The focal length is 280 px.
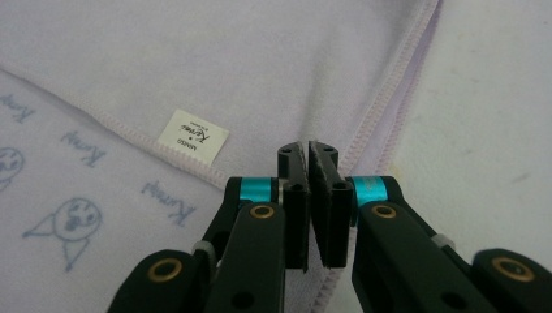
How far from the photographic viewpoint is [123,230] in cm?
11.7

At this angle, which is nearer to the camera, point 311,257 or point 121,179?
point 311,257

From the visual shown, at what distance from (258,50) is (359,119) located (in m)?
0.073

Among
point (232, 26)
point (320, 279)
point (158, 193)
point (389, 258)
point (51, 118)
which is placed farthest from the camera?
point (232, 26)

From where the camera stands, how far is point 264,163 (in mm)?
126

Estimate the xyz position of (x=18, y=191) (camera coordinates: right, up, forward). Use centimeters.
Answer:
(-11.7, -1.5, 12.8)

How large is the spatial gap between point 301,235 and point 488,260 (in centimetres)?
4.2

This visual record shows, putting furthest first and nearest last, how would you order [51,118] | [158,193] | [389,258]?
[51,118] > [158,193] > [389,258]

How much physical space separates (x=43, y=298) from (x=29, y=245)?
24 mm

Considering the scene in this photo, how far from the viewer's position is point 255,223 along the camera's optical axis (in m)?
0.065

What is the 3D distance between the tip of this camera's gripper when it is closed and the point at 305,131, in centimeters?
3.4

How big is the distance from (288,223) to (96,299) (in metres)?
0.083

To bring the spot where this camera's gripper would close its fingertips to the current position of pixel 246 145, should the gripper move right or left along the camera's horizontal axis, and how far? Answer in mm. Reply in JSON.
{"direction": "left", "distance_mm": 23}

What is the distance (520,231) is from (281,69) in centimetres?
13.1

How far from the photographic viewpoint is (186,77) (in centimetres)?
15.9

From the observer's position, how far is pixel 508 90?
148 mm

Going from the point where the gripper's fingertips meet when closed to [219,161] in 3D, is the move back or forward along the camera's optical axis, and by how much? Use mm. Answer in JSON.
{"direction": "forward", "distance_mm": 20}

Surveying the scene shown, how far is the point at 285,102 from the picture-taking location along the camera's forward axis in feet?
0.484

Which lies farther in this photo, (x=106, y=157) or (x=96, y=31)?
(x=96, y=31)

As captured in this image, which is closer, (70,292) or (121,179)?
(70,292)

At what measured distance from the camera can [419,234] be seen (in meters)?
0.061

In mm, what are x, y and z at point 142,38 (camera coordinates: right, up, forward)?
(-83, 75, 177)

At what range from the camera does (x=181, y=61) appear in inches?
6.49

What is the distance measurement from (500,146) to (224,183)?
129 millimetres

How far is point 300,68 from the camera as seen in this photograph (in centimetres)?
15.9

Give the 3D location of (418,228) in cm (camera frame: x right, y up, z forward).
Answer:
(3.2, -1.6, 6.3)

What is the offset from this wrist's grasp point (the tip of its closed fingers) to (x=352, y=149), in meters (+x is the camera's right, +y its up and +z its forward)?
(0.023, 0.012, 0.006)
